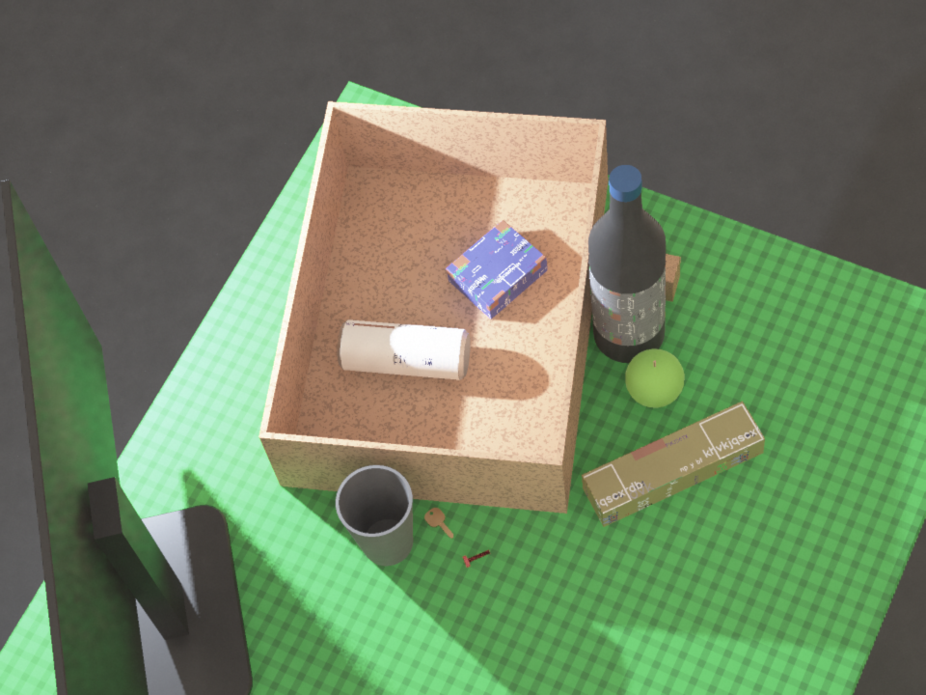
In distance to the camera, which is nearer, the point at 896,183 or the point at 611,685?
the point at 611,685

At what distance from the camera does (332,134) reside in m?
2.046

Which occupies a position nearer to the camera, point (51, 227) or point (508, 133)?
point (508, 133)

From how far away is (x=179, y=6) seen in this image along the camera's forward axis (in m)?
3.349

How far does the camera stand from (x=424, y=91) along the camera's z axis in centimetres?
321.7

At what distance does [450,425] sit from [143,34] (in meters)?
1.586

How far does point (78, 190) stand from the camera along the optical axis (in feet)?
10.452

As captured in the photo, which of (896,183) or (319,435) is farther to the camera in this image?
(896,183)

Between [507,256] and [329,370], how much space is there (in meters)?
0.227

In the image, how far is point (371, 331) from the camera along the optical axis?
1.980m

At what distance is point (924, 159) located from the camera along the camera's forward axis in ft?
10.062

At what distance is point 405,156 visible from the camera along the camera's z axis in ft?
6.912

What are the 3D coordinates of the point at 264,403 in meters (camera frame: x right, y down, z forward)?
(-0.211, 0.059, 2.015)

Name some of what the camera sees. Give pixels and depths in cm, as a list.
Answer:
- key (437, 520): 193.2 cm

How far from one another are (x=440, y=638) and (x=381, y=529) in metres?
0.131

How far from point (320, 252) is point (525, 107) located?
121.2 cm

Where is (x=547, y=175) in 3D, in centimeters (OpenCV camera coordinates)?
(9.4, -19.1, 210.0)

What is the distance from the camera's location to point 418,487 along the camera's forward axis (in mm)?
1921
